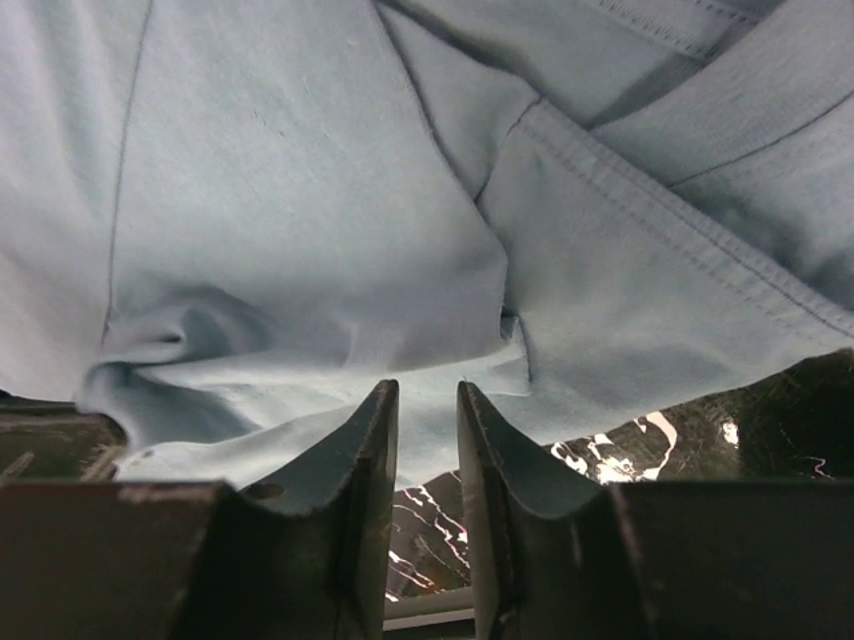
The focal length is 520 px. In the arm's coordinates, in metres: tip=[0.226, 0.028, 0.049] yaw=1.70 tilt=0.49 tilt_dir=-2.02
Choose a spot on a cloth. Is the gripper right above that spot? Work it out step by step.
Cloth: pixel (574, 207)
Going straight down, the gripper lands at: (455, 350)
Error right in the picture ≈ 0.030 m
Error up in the picture ≈ 0.051 m
Picture right, in the arm's axes = (cos(yaw), sin(yaw)) = (cos(1.70), sin(1.70)) = (-0.129, 0.992)
Picture up, in the arm's axes = (-sin(yaw), cos(yaw)) = (-0.992, -0.129)
Move = error right * picture right + error up * picture up = 0.030 * (-0.129, 0.992) + 0.051 * (-0.992, -0.129) = (-0.054, 0.023) m
Goal = tip + move = (0.226, 0.028) + (-0.054, 0.023) = (0.172, 0.051) m
Distance to move = sqrt((-0.054)^2 + 0.023^2) = 0.059 m
Lined up (within 0.02 m)? 0.059 >= 0.02, so no
